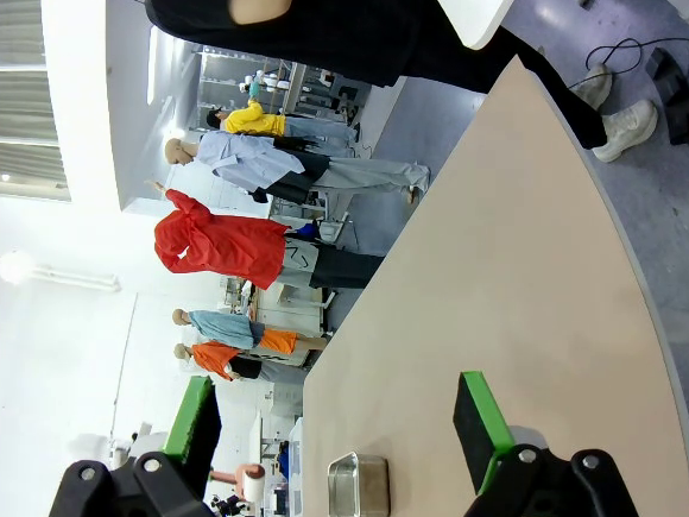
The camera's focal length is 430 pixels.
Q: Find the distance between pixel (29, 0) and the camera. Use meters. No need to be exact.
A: Roughly 2.54 m
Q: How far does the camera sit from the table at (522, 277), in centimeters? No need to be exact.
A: Roughly 42 cm
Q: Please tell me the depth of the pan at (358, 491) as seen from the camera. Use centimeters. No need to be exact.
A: Roughly 60 cm
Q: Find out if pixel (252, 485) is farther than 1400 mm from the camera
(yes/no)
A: No
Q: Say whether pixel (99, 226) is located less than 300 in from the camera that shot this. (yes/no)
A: Yes
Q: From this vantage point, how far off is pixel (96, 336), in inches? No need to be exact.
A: Roughly 191 in
